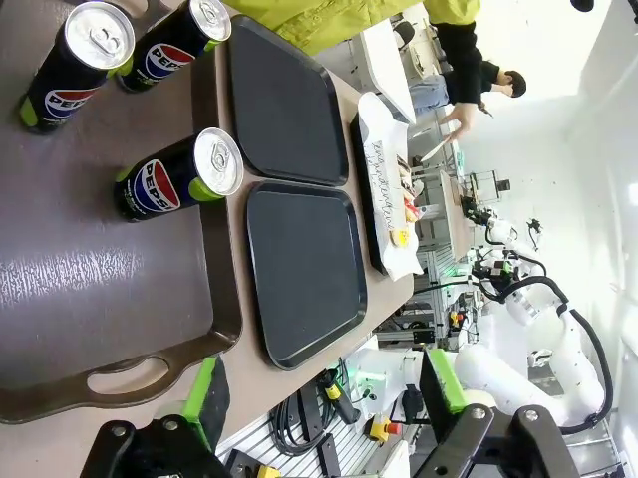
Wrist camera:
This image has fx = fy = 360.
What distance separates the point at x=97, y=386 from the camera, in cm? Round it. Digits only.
25
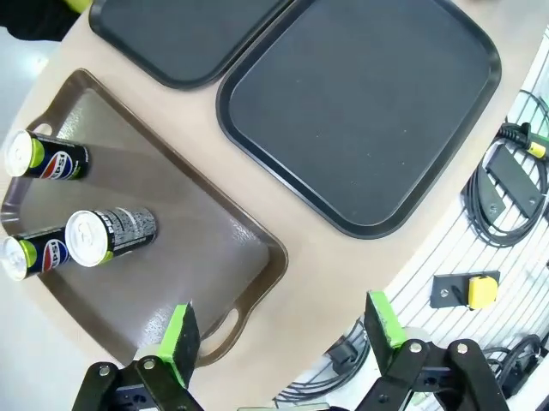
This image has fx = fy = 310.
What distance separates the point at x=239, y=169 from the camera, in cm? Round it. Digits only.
35
